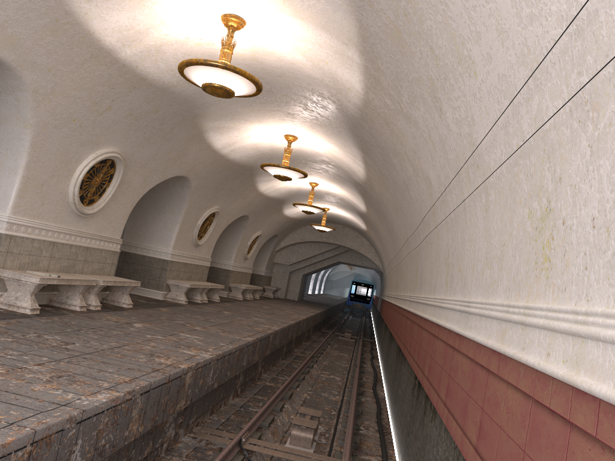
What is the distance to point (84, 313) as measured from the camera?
814cm

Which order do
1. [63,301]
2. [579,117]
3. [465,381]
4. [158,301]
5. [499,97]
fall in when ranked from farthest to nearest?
[158,301] → [63,301] → [465,381] → [499,97] → [579,117]

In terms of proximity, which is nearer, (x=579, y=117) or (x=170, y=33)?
(x=579, y=117)

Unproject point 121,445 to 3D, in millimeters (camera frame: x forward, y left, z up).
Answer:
(4297, 1504, -1732)

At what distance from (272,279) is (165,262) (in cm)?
1420

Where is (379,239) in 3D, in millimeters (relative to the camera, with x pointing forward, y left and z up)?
(18221, -2476, -298)

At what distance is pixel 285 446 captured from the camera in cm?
725

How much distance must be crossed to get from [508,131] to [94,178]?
7.46 metres

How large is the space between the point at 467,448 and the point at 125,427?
2.72 m

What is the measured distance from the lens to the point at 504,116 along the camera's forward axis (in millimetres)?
2835

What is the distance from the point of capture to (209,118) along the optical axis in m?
9.71

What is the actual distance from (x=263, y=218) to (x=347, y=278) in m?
44.2

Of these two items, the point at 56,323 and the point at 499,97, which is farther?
the point at 56,323

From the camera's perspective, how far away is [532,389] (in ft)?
7.18

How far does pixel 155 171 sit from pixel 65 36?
4.46 m

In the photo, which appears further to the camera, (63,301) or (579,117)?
(63,301)

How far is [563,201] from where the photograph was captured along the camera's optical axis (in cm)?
207

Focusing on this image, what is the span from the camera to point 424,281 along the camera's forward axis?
705cm

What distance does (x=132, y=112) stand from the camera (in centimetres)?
827

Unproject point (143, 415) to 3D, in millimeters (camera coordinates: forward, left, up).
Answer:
(4655, 1436, -1619)

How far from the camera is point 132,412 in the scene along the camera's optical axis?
4.41 m

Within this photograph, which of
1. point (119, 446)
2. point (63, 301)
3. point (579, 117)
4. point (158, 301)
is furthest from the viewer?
point (158, 301)

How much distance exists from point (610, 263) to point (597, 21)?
776 millimetres
